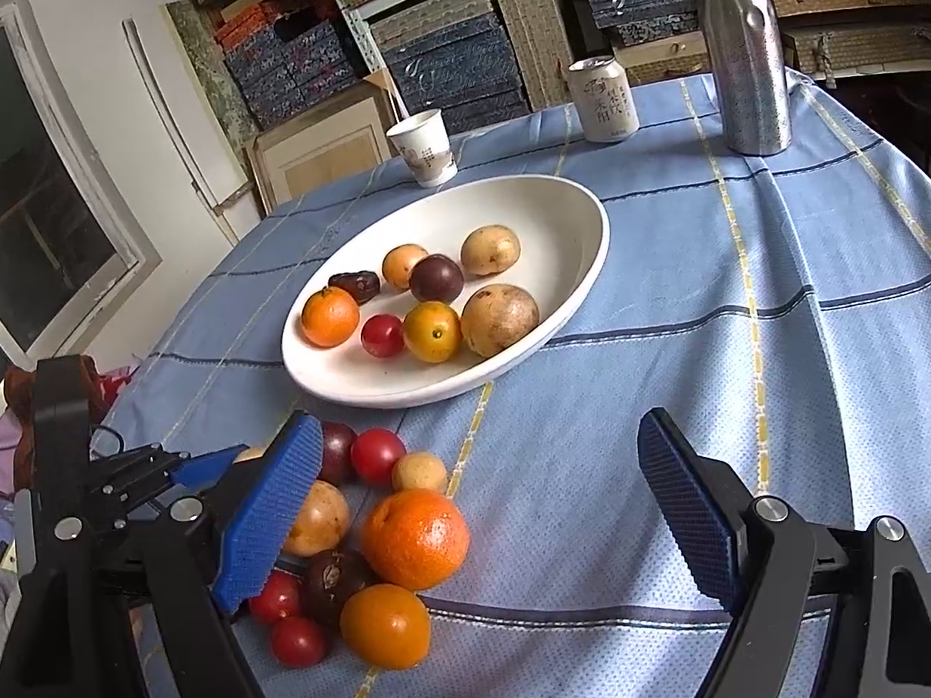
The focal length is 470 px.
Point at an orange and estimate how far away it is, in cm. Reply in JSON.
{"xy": [413, 537], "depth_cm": 16.8}
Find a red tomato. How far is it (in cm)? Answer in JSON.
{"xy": [376, 452], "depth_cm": 22.8}
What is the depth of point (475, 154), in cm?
60.5
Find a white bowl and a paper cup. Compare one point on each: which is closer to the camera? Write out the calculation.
White bowl: at (560, 224), depth ~ 35.6 cm
Paper cup: at (422, 139), depth ~ 53.7 cm
Compare the depths: 35.6 < 53.7
Answer: white bowl
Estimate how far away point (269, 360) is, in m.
0.393
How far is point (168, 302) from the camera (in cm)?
128.2
